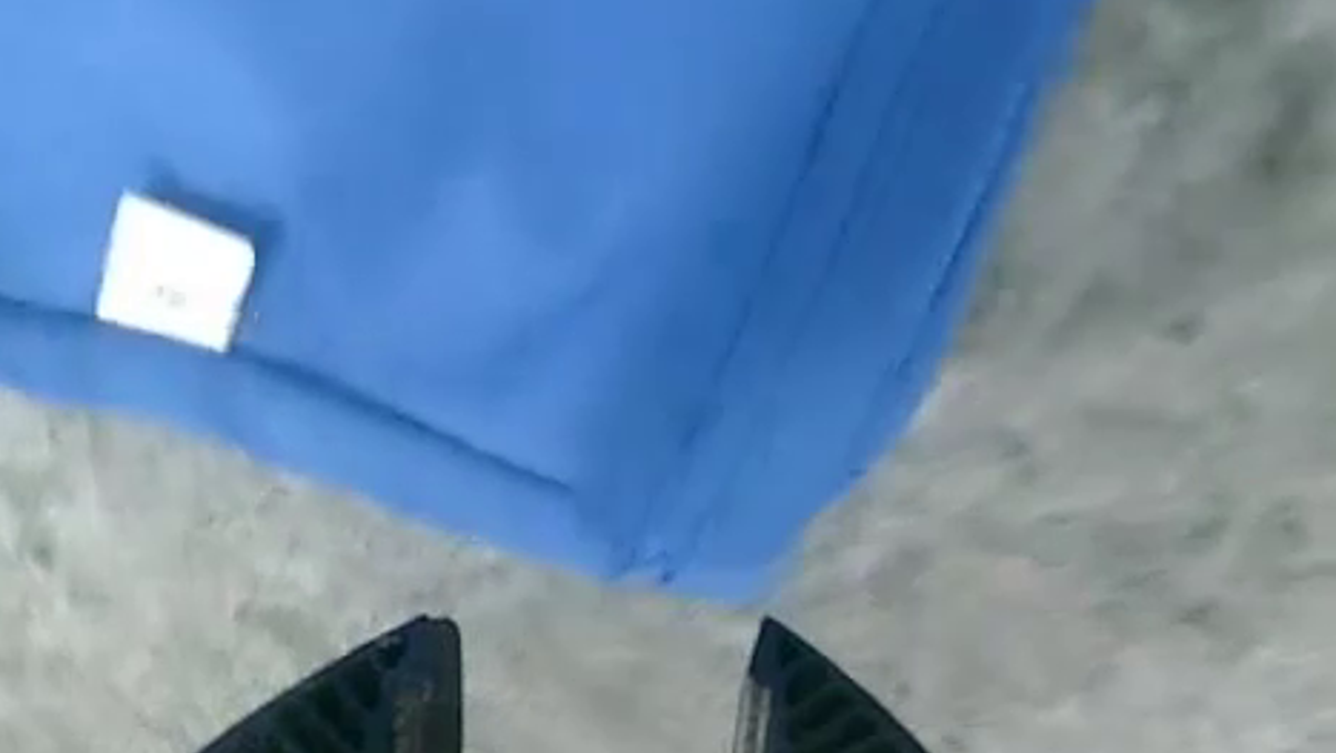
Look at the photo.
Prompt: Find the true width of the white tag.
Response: about 0.7 in

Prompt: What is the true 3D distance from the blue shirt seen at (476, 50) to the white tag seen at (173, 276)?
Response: about 1.9 in

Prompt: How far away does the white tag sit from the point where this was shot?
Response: about 6.1 in

